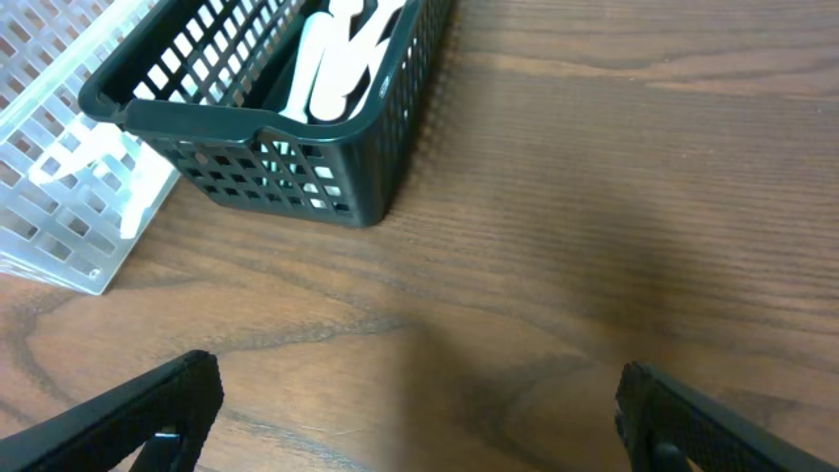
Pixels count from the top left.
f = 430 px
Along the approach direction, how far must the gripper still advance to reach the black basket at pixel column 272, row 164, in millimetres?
Approximately 103 millimetres.

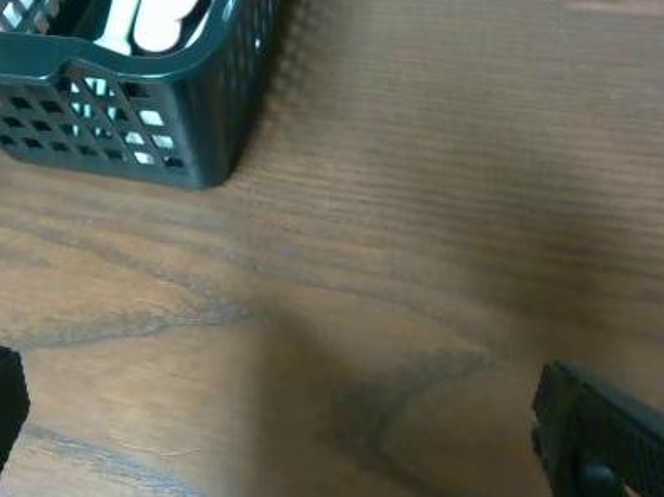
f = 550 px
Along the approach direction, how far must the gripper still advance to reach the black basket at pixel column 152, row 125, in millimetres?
Approximately 98 millimetres.

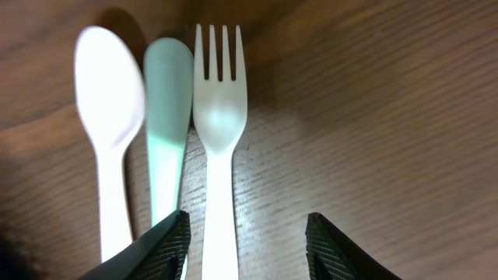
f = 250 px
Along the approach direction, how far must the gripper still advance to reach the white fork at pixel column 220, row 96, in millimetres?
Approximately 48 millimetres.

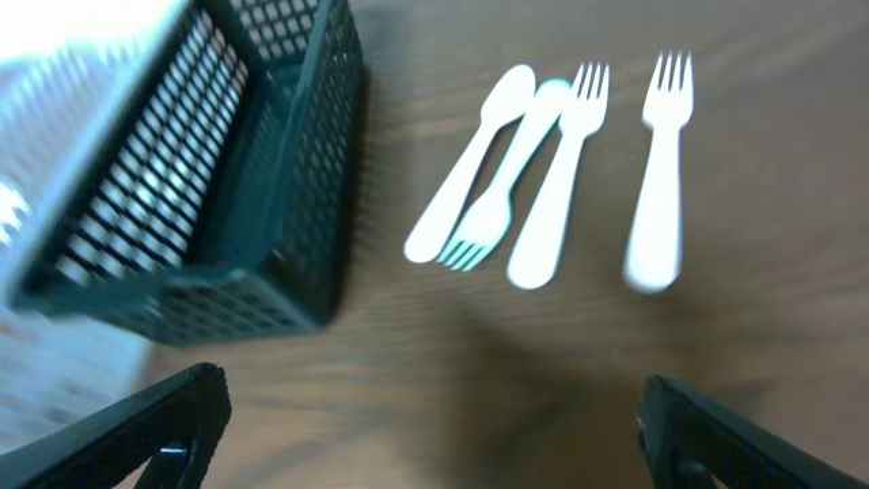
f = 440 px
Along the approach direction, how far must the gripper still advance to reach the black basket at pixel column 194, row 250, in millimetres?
Approximately 185 millimetres.

